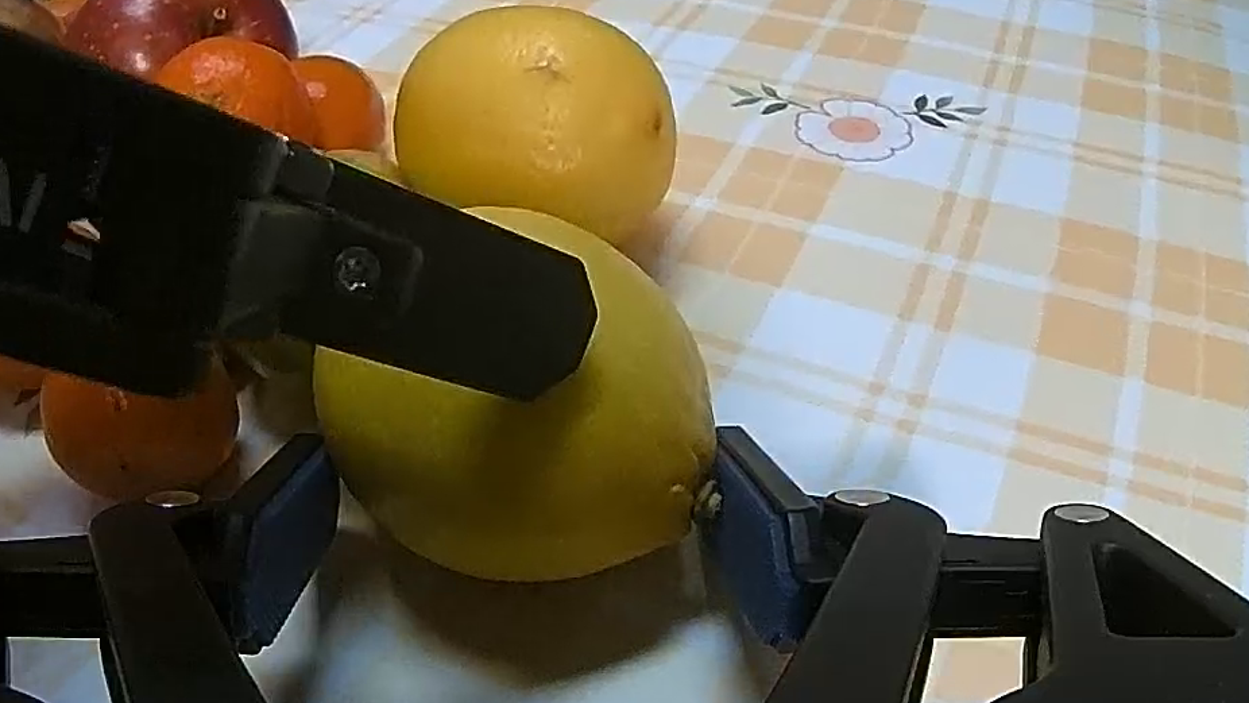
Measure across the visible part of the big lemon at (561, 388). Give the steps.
Actual size ≈ 4.9 cm
Edges: (394, 537), (666, 296)
Size in pixels = sqrt((666 - 394)^2 + (537 - 296)^2) = 363 px
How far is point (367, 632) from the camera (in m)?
0.153
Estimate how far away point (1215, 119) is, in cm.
23.4
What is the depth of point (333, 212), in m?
0.091
